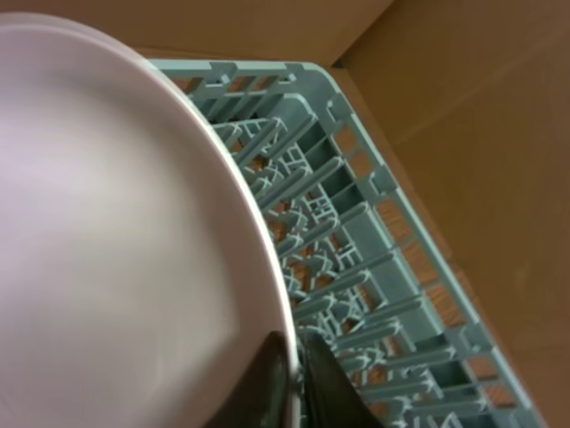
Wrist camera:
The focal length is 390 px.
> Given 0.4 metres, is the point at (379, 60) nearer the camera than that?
no
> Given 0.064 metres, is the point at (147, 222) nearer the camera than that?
no
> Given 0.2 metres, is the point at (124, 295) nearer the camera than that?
yes
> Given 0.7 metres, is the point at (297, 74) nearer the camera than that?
yes
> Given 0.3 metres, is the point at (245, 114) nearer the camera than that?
no
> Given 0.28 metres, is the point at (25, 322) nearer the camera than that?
yes
